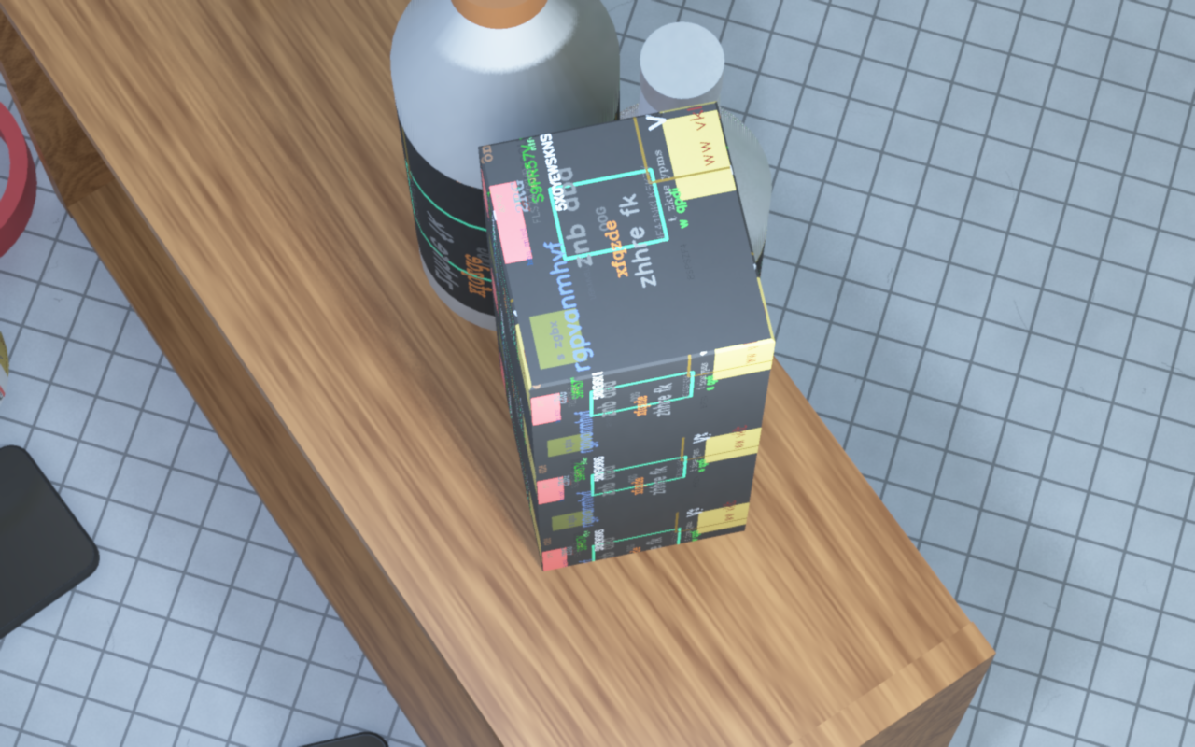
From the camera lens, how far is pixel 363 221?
1.039 meters

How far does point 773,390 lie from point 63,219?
0.473m

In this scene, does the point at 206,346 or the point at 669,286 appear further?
the point at 206,346

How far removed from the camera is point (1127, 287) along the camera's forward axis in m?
1.361

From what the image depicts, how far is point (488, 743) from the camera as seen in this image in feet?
4.199

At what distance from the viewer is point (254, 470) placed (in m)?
1.320

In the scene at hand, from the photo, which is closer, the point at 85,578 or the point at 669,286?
the point at 669,286

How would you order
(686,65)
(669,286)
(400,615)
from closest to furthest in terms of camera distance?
(669,286) < (686,65) < (400,615)

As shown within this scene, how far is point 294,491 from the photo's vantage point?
1.317 m

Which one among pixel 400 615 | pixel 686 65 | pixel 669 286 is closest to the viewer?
pixel 669 286

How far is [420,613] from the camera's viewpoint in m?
0.994

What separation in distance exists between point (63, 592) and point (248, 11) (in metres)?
0.350

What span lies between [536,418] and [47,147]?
1.697 ft

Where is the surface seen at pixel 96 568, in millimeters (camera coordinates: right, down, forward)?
(-220, 85, 1317)

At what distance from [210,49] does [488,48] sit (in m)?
0.231

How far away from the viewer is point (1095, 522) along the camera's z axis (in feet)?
4.346

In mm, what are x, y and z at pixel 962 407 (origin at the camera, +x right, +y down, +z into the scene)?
(163, 15, 1342)

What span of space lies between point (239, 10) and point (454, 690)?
1.153 ft

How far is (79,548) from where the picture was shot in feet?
4.309

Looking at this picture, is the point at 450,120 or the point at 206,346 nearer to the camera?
the point at 450,120

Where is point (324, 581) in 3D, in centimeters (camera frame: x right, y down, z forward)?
(-11.9, 9.0, 130.3)

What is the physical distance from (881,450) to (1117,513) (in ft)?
0.353

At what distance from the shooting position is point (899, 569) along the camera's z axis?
0.998 metres
